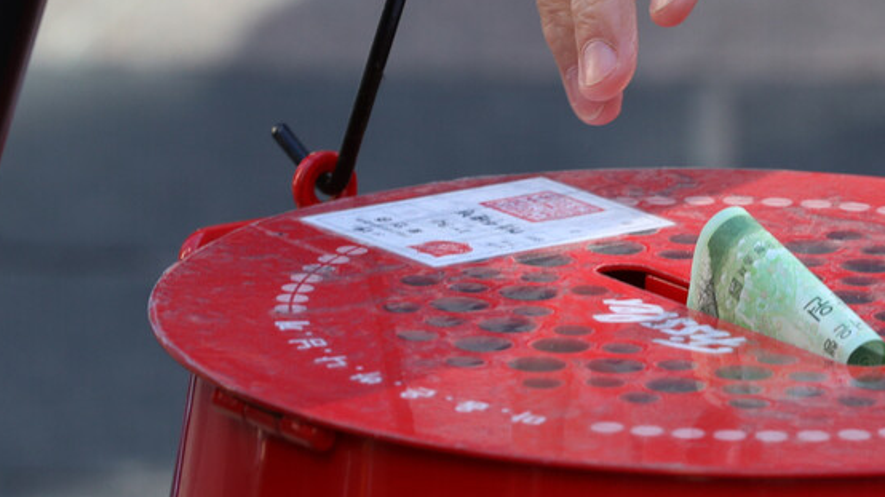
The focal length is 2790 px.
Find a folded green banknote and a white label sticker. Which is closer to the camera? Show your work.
Folded green banknote: at (775, 293), depth ≈ 71.5 cm
White label sticker: at (486, 221), depth ≈ 81.4 cm
Compare the depths: 71.5 < 81.4
Answer: folded green banknote
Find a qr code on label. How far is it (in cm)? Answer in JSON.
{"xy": [543, 206], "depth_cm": 83.2}
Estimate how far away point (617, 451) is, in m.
0.634
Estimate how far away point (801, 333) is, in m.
0.712
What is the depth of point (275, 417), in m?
0.657
